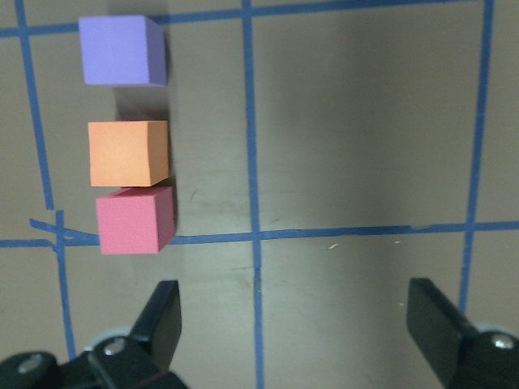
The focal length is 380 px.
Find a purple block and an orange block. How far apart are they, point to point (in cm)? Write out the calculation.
Purple block: pixel (123, 48), depth ~ 34.1 cm
Orange block: pixel (128, 150), depth ~ 36.4 cm
Difference across the image ~ 9.0 cm
Depth difference = 36.4 - 34.1 = 2.3 cm
Distance = sqrt(difference across the image**2 + depth difference**2) = sqrt(9.0**2 + 2.3**2) = 9.3 cm
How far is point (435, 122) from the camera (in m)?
0.400
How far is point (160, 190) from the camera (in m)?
0.403
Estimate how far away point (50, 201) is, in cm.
43.9
